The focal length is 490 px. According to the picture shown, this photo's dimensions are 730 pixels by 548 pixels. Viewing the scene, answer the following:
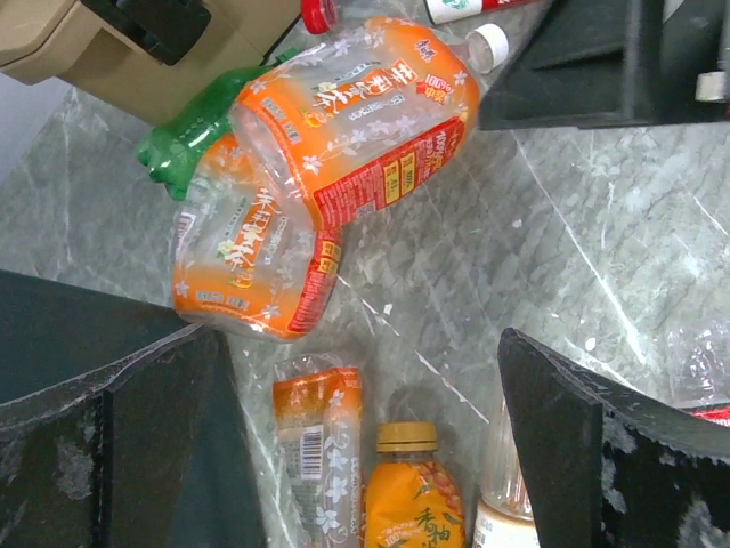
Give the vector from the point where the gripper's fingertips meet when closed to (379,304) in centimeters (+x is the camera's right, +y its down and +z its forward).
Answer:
(1.4, 0.5, 22.5)

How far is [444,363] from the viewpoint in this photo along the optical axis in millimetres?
349

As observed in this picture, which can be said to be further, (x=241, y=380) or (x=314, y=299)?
(x=241, y=380)

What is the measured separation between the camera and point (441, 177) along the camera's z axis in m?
0.37

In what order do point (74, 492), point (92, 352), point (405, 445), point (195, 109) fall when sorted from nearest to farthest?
point (74, 492) → point (92, 352) → point (405, 445) → point (195, 109)

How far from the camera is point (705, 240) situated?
30.2cm

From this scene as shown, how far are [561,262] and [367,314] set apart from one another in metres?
0.14

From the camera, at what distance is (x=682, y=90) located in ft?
0.72

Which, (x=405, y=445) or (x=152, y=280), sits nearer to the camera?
(x=405, y=445)

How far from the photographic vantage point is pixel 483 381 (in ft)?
1.11

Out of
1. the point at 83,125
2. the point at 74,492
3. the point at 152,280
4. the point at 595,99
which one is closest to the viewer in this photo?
the point at 74,492

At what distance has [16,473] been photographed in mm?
68

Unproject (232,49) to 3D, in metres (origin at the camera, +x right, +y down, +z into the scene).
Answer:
(-0.110, -0.185, 0.409)

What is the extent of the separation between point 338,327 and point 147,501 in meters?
0.28

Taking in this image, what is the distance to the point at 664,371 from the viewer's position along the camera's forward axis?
0.30 metres

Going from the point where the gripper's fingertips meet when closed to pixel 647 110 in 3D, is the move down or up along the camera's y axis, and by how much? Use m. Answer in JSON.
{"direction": "up", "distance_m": 0.072}

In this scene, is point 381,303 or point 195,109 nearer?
point 381,303

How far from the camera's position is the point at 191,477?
323mm

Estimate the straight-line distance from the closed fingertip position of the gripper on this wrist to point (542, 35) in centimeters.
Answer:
13.8

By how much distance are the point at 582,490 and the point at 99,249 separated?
510mm

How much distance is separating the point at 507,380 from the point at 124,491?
98 mm

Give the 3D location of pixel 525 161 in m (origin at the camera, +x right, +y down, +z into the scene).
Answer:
(0.116, -0.081, 0.352)

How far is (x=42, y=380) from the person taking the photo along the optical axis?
24.6 cm

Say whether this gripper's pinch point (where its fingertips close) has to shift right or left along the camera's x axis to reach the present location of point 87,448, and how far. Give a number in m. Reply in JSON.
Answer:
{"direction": "left", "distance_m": 0.045}

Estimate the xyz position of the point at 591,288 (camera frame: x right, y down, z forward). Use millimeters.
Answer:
(150, 9, 321)

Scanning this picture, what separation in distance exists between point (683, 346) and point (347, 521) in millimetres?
224
